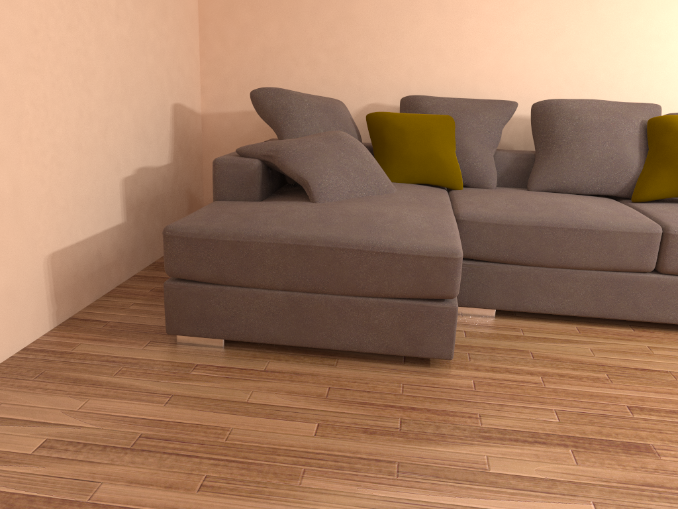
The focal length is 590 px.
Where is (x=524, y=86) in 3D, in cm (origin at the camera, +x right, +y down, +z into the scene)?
(129, -117, 408)

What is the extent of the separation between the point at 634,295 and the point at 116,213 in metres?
2.77

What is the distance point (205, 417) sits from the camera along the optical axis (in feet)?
6.83

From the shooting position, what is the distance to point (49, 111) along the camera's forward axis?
2616 millimetres

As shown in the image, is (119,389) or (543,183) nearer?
(119,389)

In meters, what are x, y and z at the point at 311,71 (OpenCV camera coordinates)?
(-0.20, -1.32, 4.25)

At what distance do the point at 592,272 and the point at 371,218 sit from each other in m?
1.19

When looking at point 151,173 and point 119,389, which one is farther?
point 151,173

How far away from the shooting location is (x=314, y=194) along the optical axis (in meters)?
2.86

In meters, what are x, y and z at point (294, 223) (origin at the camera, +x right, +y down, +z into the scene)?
(-0.19, -0.13, 2.51)

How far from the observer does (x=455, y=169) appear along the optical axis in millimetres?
3601

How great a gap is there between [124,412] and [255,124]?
109 inches

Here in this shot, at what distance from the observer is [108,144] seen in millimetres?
3131

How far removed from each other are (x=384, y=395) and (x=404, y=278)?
1.56ft

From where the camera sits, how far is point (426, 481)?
1.79 meters

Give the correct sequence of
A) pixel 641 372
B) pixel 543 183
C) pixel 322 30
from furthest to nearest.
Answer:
pixel 322 30, pixel 543 183, pixel 641 372

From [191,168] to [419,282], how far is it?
2.51 m

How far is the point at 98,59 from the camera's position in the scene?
2982mm

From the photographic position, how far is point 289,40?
13.8 feet

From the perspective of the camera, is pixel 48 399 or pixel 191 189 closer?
pixel 48 399

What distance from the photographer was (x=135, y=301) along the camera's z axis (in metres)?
3.12

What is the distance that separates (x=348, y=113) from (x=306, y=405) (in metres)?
2.30

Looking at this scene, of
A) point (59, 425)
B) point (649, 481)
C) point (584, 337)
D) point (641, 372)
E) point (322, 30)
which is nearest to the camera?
point (649, 481)
